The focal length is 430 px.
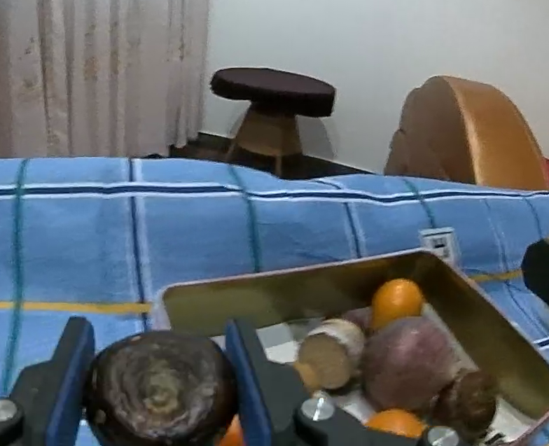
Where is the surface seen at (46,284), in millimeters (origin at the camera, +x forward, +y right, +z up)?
(237, -140, -40)

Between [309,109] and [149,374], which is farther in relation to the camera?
[309,109]

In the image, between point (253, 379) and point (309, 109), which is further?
point (309, 109)

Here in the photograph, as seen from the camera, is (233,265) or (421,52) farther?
(421,52)

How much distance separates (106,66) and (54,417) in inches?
66.55

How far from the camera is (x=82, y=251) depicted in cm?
25.0

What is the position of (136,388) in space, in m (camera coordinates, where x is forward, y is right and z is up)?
(0.092, -0.031, -0.039)

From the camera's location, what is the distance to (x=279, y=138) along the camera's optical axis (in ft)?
6.646

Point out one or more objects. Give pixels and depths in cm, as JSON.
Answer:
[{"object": "dark stool", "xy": [272, 96], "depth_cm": 186.4}, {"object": "purple fruit", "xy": [409, 363], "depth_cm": 20.0}, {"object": "metal tin", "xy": [514, 338], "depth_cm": 23.0}, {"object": "dark purple-brown round fruit", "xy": [162, 398], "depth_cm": 9.1}]

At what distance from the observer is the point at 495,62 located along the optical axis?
2.119 m

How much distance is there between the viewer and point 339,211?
1.022 ft

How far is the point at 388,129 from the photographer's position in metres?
2.435

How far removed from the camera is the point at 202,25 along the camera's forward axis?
7.294 feet

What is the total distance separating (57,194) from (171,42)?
197.1 cm

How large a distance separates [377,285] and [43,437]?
0.253m

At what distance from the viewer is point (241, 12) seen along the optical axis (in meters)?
2.272

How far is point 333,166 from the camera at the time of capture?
8.220 ft

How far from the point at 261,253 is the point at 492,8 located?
245.2cm
